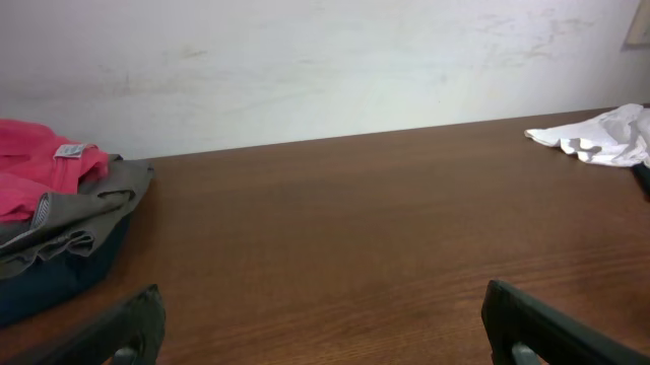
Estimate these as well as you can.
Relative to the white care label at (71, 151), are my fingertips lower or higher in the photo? lower
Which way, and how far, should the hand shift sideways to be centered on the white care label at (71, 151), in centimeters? 29.2 cm left
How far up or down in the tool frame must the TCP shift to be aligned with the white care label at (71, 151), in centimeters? 6.0 cm down
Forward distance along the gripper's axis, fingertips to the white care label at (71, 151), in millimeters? 280 mm
